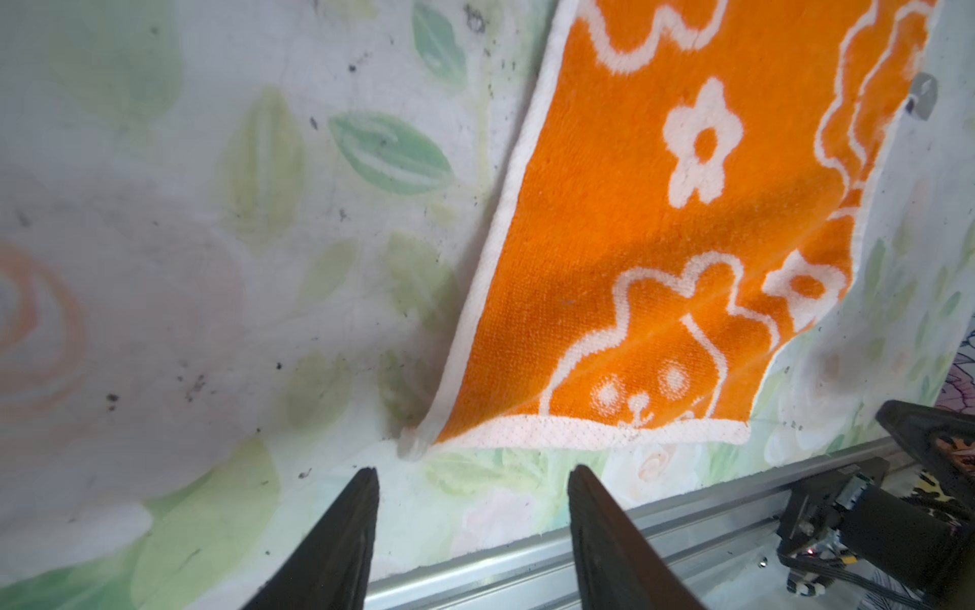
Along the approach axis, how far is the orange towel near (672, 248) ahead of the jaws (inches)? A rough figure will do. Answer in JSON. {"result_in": 3}
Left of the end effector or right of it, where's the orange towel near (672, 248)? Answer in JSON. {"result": "right"}
